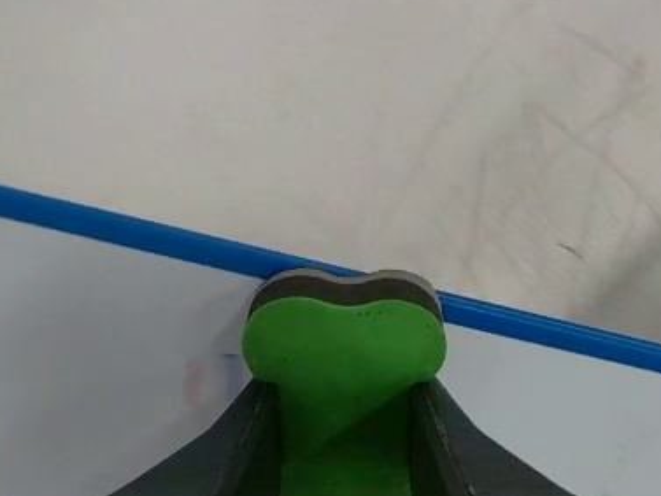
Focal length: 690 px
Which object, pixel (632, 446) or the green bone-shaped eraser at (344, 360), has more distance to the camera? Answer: pixel (632, 446)
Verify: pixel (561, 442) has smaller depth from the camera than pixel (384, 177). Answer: yes
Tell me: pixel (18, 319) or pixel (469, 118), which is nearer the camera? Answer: pixel (18, 319)
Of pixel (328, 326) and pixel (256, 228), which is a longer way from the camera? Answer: pixel (256, 228)
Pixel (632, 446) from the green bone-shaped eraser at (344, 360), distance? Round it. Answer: 0.08 m
